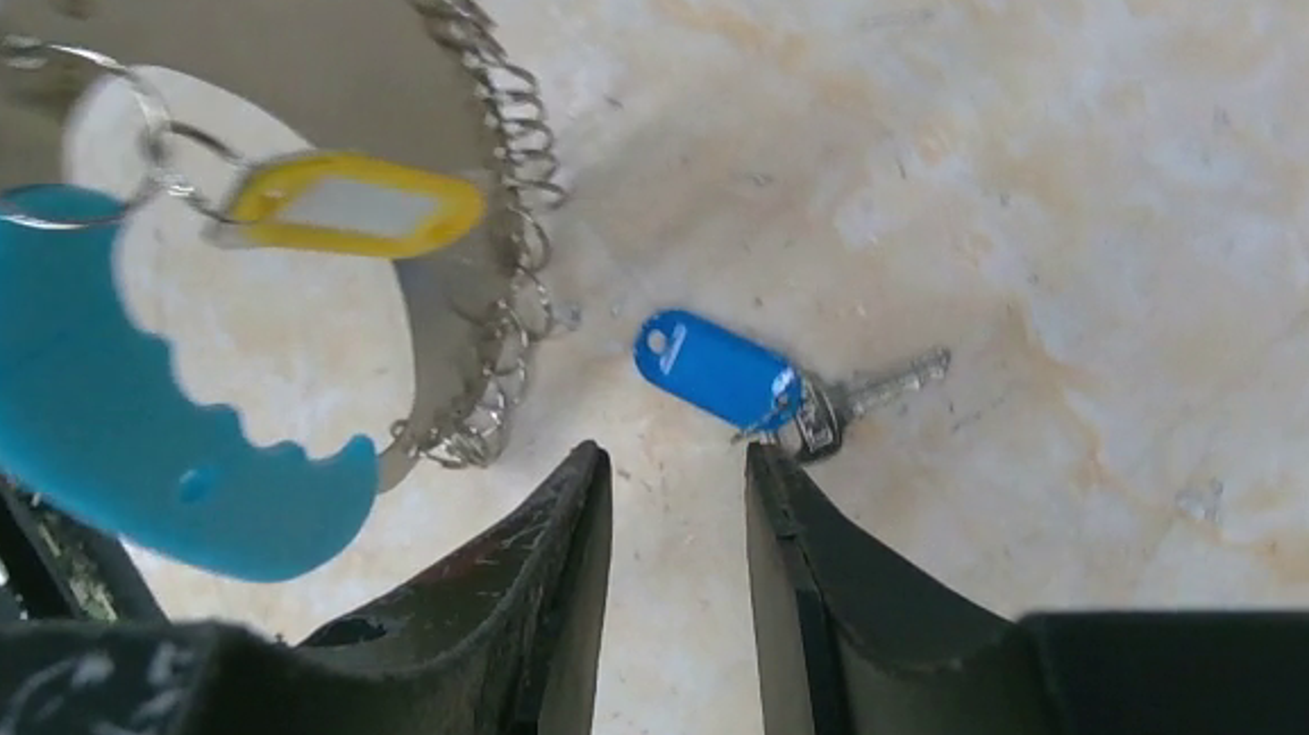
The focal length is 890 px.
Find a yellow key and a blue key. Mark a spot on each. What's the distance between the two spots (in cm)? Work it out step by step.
Yellow key: pixel (330, 203), depth ≈ 13.6 cm
Blue key: pixel (697, 361), depth ≈ 24.1 cm
Gap across the image ≈ 6.2 cm
Depth gap = 24.1 − 13.6 = 10.5 cm
Total distance = √(gap across the image² + depth gap²) = √(6.2² + 10.5²) = 12.2 cm
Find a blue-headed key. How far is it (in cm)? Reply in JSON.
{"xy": [87, 420], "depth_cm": 12.6}
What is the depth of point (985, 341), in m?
0.23
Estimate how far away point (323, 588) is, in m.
0.27
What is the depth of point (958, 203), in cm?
23.2
